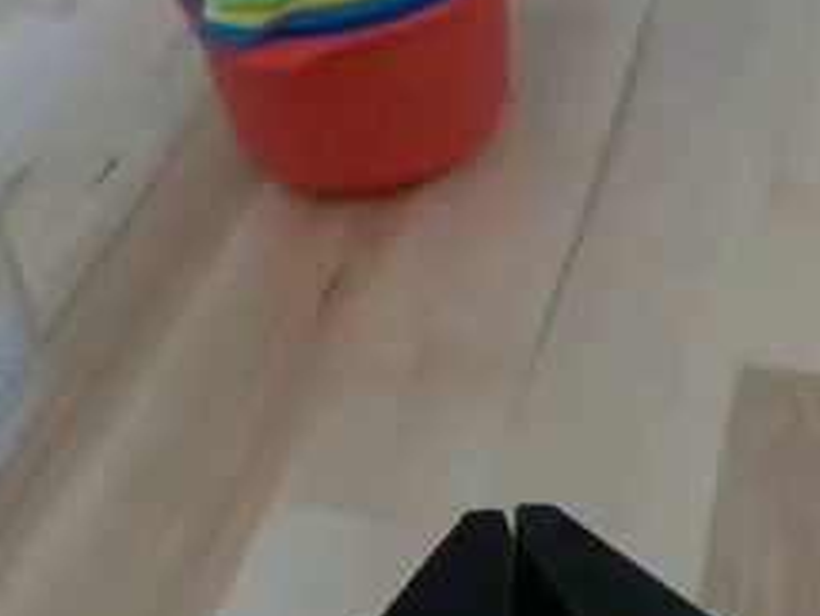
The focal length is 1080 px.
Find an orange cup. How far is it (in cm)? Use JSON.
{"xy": [365, 108], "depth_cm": 25.2}
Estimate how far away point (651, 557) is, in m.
0.201
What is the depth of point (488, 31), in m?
0.252
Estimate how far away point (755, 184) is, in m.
0.266
